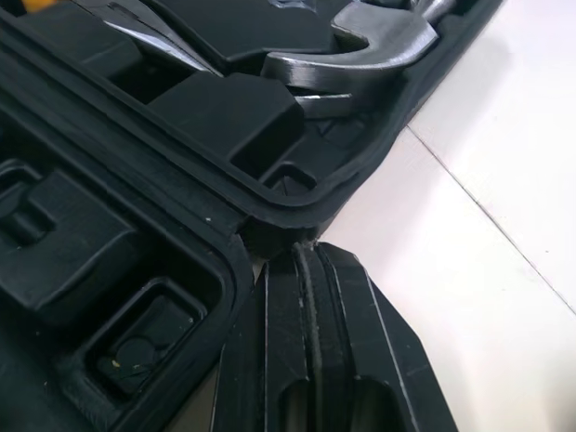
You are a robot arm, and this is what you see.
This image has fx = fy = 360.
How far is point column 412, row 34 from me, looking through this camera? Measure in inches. Approximately 5.5 inches.
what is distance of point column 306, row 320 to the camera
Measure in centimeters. Approximately 6.5 centimeters.
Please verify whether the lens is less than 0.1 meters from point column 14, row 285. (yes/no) Yes.
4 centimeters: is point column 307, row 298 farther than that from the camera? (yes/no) Yes.
